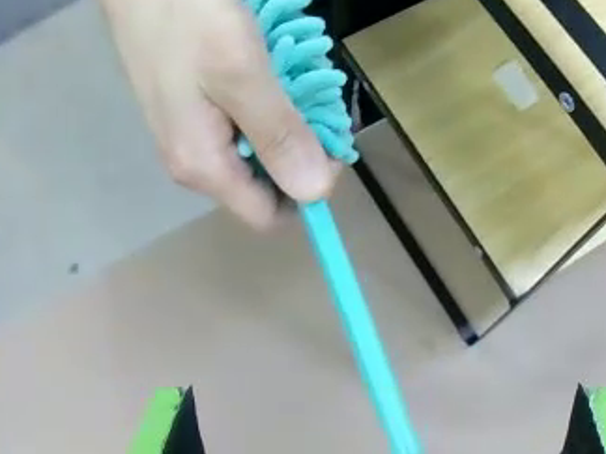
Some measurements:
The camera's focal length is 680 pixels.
### how far away is point (274, 55) from the camera in this shot
[A] 45.0cm
[B] 124.7cm
[C] 74.9cm
[D] 27.0cm
D

### Judging from the image, how far is point (320, 101) from point (266, 273)?
[A] 20.0cm
[B] 29.5cm
B

### Which of these two is further from the camera: point (266, 273), point (131, 163)?
[A] point (131, 163)
[B] point (266, 273)
A

### what's the real distance point (163, 383) to point (274, 55)
[A] 33.7cm
[B] 51.5cm
A

### please estimate depth for point (163, 383)
[A] 5.9cm
[B] 12.3cm
[C] 25.4cm
[D] 52.6cm
D

### How far away from the viewer does point (182, 14) sit?
[A] 24.1cm
[B] 13.7cm
[C] 42.3cm
[D] 74.4cm
A

### what is distance between point (115, 398) and point (131, 163)
[A] 199.8cm
[B] 63.8cm
[C] 112.9cm
C

### Can you see whether point (320, 101) or point (115, 398) is farther from the camera?
[A] point (320, 101)
[B] point (115, 398)
B

